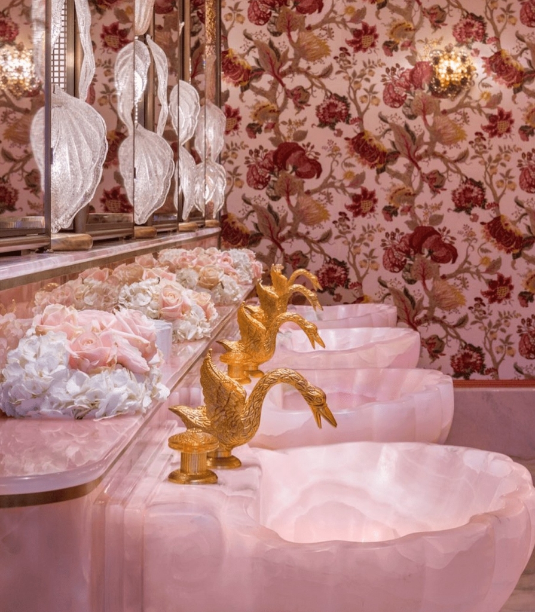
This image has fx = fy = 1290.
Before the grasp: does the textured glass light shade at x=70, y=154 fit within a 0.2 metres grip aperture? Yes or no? yes
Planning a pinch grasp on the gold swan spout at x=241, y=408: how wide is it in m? 0.20
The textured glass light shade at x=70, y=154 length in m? 0.21
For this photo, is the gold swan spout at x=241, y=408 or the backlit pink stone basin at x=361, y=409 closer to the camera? gold swan spout
